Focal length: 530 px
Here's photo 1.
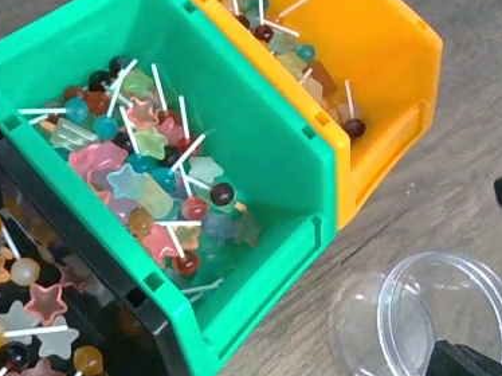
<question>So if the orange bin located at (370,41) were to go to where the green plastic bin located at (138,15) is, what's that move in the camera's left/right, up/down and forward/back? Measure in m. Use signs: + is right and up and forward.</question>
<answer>(-0.148, 0.001, -0.046)</answer>
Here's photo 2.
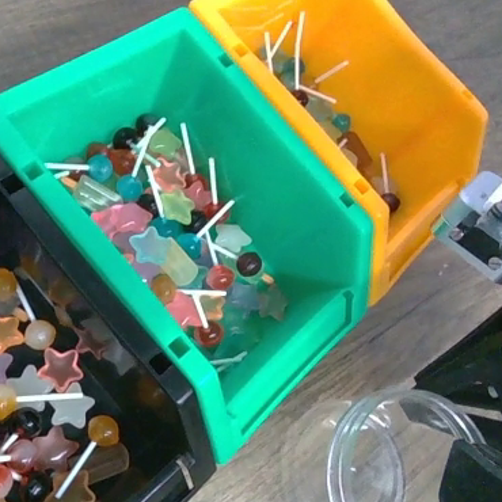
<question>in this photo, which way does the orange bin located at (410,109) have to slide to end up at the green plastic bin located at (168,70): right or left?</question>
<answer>left</answer>
